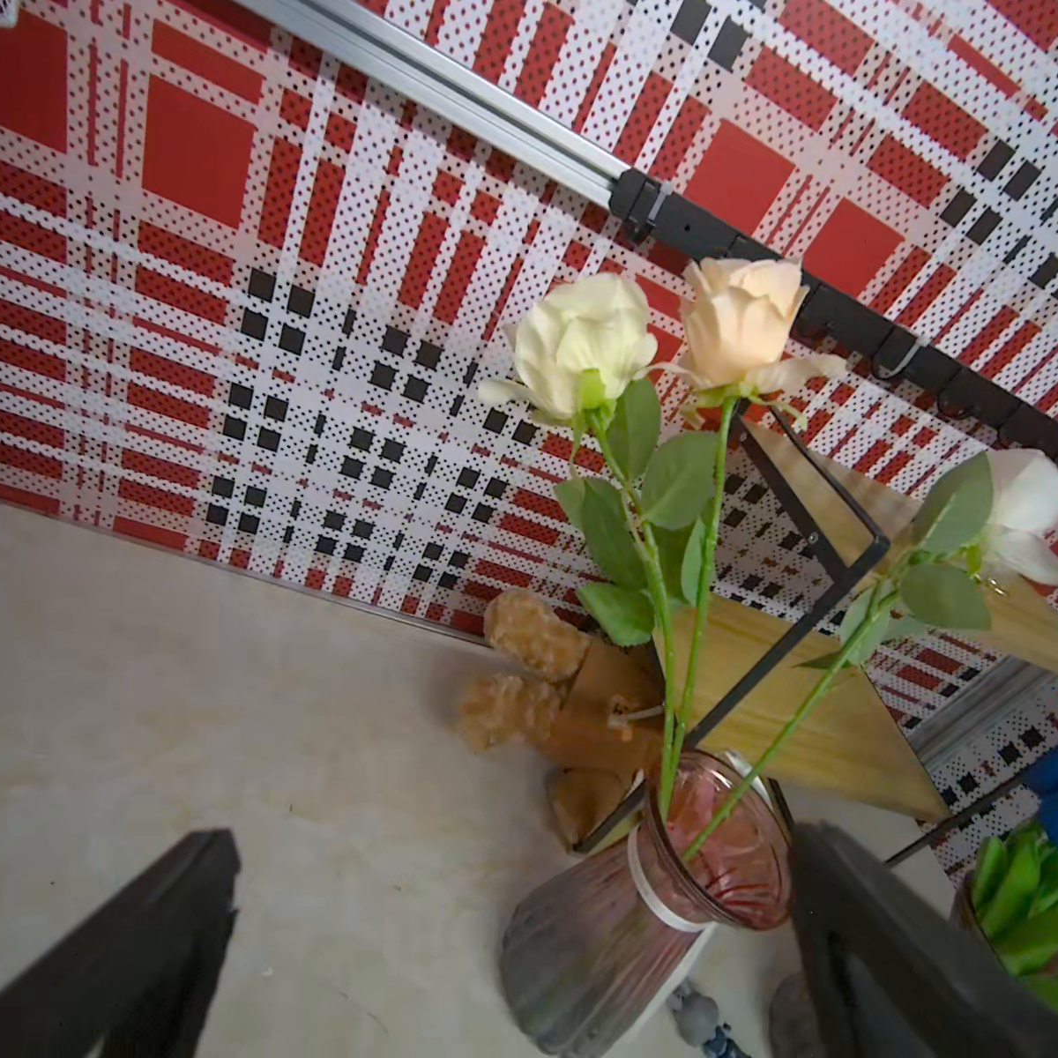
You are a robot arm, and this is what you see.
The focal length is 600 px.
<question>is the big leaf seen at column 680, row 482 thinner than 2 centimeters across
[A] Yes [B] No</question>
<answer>[B]</answer>
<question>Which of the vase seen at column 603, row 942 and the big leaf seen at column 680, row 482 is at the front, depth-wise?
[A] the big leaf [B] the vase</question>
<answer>[A]</answer>
